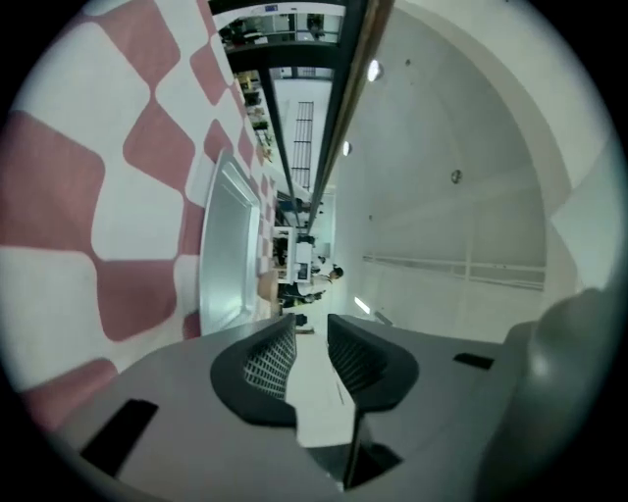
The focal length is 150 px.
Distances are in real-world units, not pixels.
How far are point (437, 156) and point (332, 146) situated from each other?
3483 millimetres

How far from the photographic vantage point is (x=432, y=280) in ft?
8.183

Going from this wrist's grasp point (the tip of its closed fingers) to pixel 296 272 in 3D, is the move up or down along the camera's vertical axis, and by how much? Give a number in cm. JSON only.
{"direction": "down", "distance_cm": 33.9}

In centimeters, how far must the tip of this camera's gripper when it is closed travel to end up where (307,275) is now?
226.3

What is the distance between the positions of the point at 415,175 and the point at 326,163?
12.393ft

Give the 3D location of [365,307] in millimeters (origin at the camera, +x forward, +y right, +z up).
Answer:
(4304, 1664, -1879)

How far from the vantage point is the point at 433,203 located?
8.528 ft

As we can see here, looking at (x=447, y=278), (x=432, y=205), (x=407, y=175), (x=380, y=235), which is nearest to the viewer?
(x=447, y=278)

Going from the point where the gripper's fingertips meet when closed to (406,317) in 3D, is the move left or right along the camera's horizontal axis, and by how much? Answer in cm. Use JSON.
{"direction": "right", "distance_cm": 232.3}

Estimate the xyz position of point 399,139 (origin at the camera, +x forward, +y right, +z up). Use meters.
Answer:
(3.422, 2.588, 3.209)

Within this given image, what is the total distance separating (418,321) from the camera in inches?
105.38

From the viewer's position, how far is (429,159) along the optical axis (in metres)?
2.524

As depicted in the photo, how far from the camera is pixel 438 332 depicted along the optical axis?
208.7 centimetres

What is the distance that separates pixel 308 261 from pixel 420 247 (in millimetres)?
2693

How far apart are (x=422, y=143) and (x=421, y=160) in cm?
42.9

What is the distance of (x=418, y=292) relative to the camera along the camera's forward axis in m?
2.857

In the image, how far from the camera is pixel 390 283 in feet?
13.254

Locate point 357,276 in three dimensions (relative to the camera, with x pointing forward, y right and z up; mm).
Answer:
(6294, 1994, -1296)

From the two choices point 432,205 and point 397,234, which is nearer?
point 432,205

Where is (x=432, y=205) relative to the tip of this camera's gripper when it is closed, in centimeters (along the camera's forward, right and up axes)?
(252.0, 259.0, 97.4)

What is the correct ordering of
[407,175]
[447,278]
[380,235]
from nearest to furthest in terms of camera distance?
[447,278] < [407,175] < [380,235]

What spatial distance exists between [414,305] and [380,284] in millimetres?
1687

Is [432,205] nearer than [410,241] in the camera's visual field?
Yes

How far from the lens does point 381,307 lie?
170.69 inches

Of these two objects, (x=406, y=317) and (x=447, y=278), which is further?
(x=406, y=317)

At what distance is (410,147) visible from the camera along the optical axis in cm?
305.6

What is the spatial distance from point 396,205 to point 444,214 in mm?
1751
